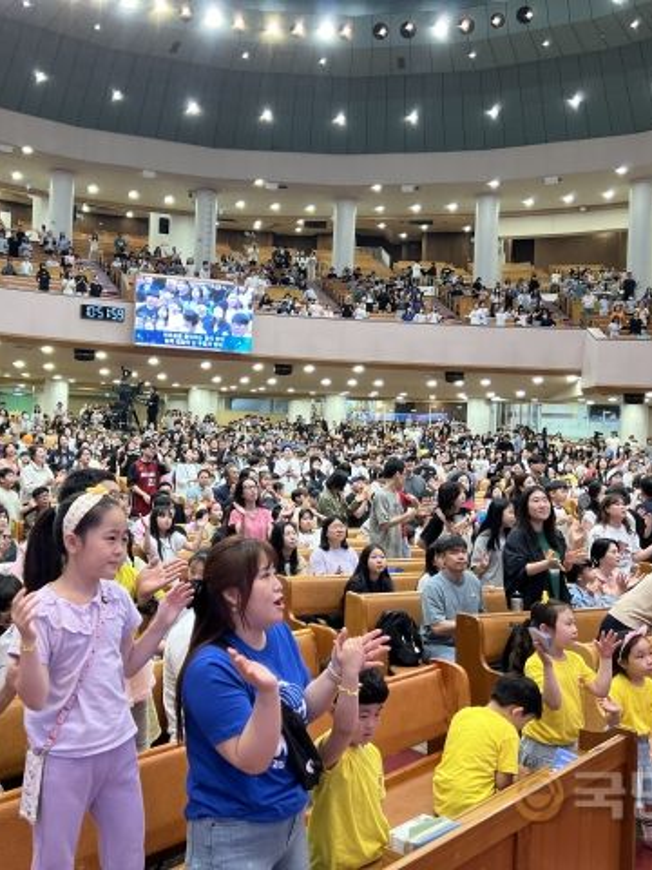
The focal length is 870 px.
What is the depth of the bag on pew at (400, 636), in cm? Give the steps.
Endpoints: (391, 611), (411, 667)
True size ~ 36.2 cm
Apparent size = sqrt((411 - 391)**2 + (667 - 611)**2) = 59 px
Depth = focal length * true size / apparent size = 870 * 36.2 / 59 = 533.8 cm
